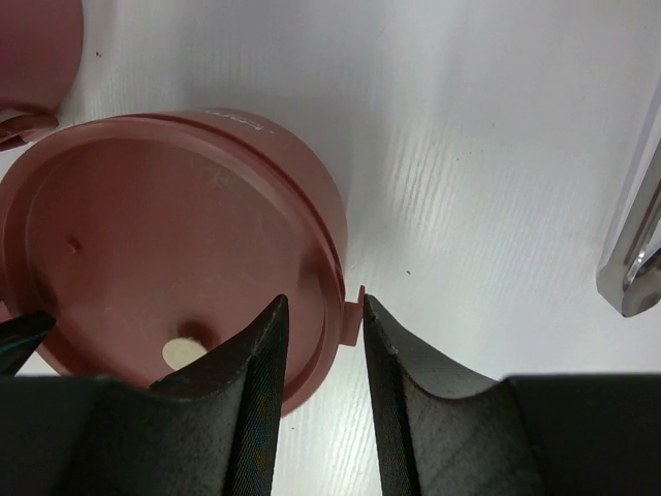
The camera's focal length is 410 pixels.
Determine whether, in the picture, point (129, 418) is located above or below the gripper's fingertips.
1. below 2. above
1.
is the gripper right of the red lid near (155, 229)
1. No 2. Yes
2.
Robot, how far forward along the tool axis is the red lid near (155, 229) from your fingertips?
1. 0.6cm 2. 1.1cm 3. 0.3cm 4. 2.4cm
4.
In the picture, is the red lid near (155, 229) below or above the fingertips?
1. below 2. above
2.
